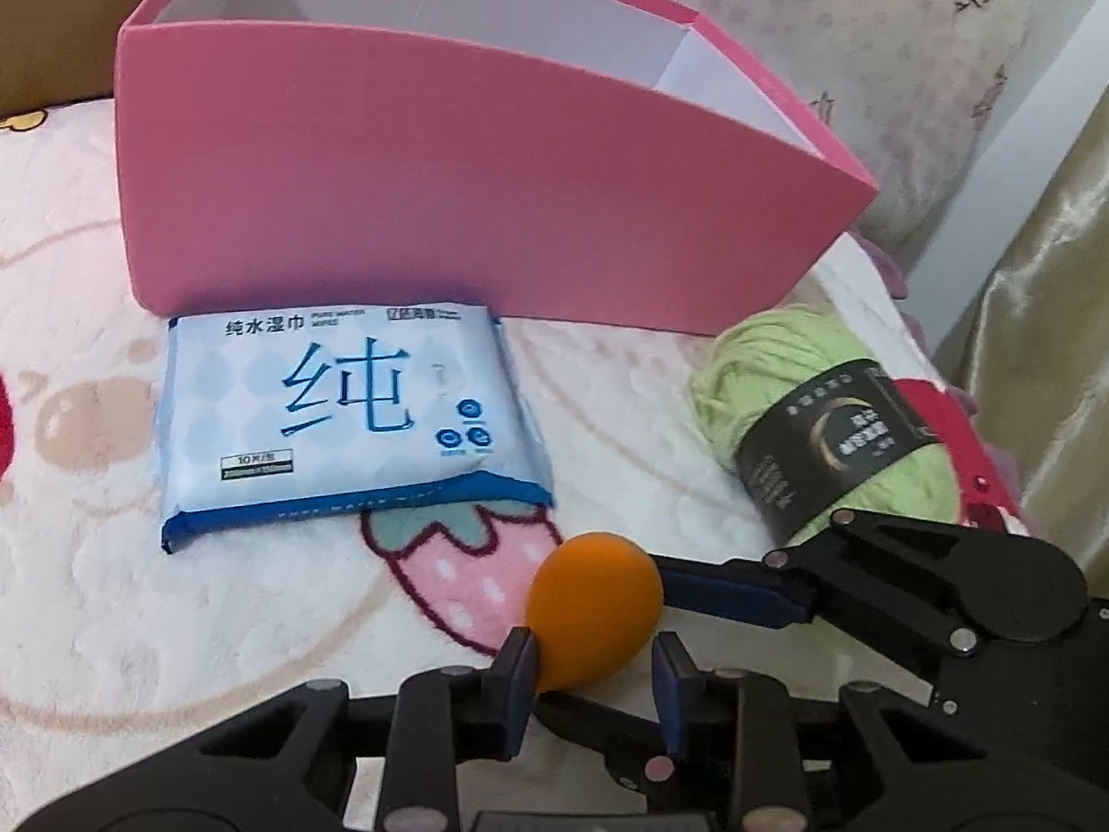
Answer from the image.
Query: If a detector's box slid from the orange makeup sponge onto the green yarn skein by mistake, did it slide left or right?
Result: right
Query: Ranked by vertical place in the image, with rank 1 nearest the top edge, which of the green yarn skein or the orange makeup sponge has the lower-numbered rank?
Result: the green yarn skein
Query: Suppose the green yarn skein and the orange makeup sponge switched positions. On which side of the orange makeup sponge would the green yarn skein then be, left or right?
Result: left
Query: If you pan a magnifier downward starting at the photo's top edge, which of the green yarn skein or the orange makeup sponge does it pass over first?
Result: the green yarn skein
